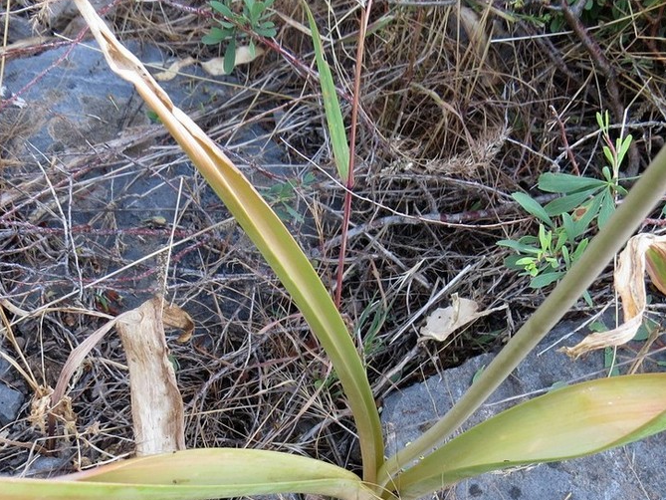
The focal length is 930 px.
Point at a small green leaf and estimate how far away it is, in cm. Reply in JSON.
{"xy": [330, 104], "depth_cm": 47.3}
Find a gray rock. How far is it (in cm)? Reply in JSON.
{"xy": [602, 479], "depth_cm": 54.2}
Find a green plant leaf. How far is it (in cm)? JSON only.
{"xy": [251, 223], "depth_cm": 41.1}
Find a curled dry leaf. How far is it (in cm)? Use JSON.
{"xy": [153, 439], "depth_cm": 52.9}
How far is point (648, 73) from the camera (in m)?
0.58
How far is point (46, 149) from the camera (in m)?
0.68
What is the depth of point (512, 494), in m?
0.54
